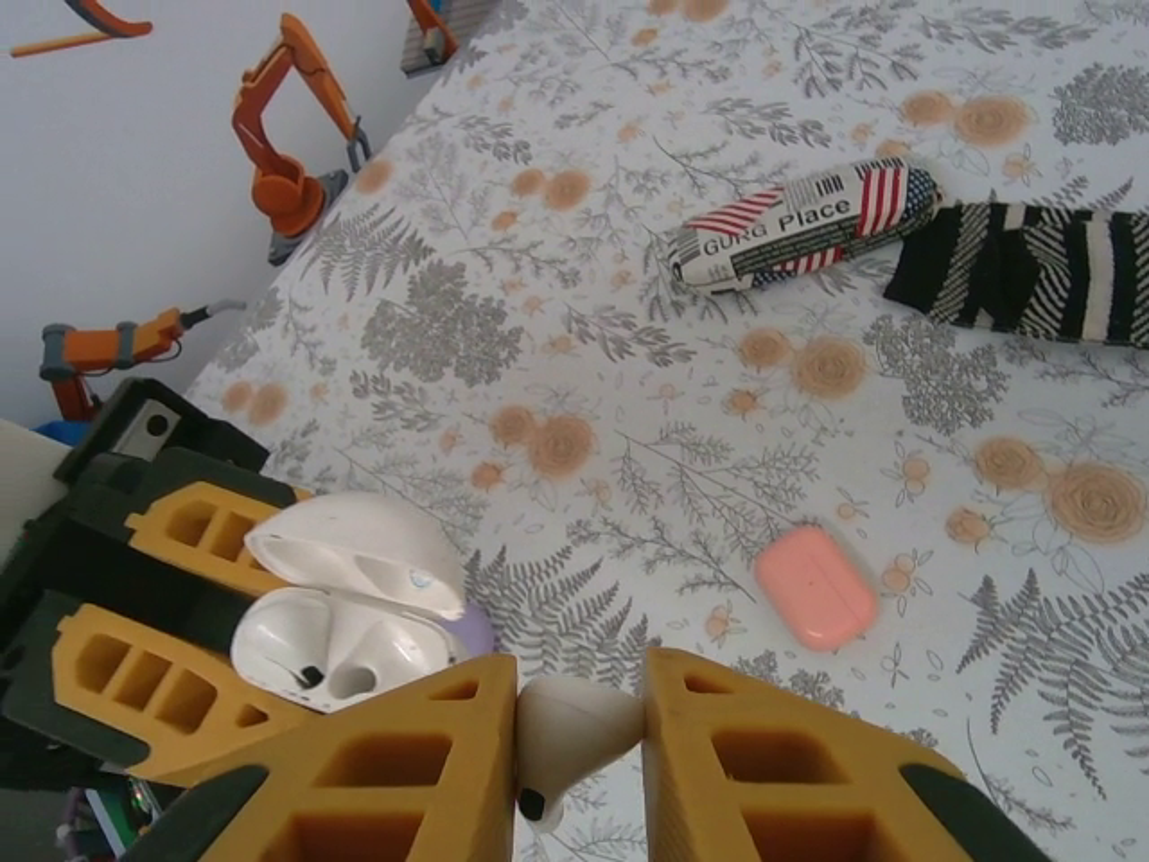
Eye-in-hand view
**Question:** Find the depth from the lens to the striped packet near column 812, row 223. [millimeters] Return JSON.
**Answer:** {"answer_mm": 422}

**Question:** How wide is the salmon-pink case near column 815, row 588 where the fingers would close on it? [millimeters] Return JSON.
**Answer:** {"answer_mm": 58}

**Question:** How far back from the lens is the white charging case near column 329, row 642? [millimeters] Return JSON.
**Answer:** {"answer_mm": 137}

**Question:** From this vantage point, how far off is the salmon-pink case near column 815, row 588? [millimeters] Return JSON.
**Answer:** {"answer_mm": 352}

